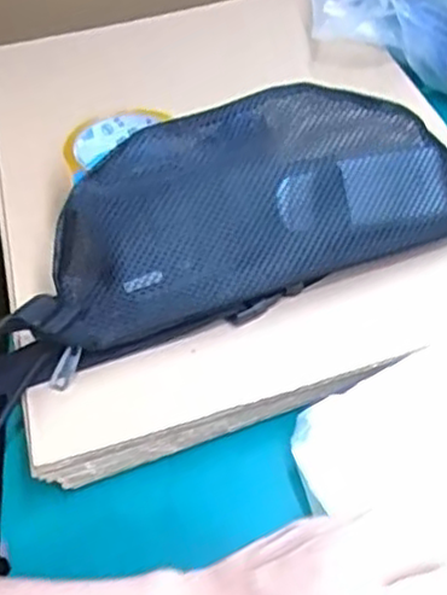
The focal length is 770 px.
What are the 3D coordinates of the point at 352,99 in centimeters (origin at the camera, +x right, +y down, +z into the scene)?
(9.3, -14.3, 54.4)

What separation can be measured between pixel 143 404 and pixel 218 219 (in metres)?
0.130

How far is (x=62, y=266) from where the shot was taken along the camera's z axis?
51.3 cm

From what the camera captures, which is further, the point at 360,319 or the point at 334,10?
the point at 334,10

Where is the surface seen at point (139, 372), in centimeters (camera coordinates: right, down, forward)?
(-5.5, 4.9, 52.3)

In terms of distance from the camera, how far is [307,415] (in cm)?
47.5

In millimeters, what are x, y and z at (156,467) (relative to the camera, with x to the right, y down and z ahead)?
(-42, 107, 511)

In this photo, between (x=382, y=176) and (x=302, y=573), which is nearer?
(x=302, y=573)

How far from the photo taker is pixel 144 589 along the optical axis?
378 millimetres

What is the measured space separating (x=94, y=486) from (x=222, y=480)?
0.080 m

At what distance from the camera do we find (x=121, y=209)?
0.518 meters

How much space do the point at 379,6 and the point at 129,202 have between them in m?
0.285

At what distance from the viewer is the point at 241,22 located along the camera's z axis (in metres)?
0.801

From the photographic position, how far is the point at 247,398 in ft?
1.619

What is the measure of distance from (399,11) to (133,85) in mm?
337

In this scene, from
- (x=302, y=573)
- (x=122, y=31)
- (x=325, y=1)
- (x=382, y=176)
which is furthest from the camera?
(x=122, y=31)

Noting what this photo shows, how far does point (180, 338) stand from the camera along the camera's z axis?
532mm

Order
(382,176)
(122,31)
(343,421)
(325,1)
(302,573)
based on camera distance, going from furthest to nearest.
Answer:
(122,31), (325,1), (382,176), (343,421), (302,573)

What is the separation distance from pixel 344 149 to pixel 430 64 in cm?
21.1

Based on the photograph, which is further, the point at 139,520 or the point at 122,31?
the point at 122,31

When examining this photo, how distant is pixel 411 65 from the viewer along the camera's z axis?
69.3cm

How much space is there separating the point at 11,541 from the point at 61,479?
0.049 metres

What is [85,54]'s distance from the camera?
0.794m
